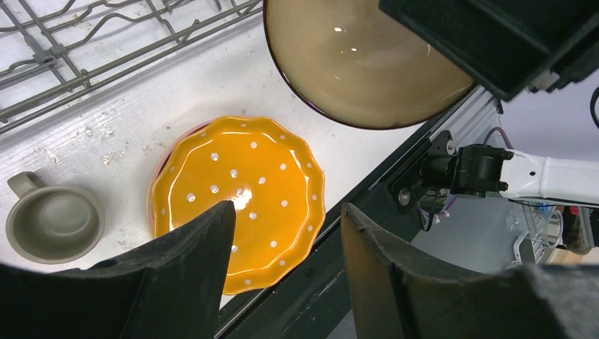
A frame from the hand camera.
Q1. Would the dish rack near x=73, y=81 be left of centre in a horizontally flipped copy of this image?
A) no
B) yes
A1. A

Q2. If this photo were printed on thin paper and viewed from the front, which side would the grey-green cup near x=55, y=222 be on, left or right?
A) left
B) right
A2. A

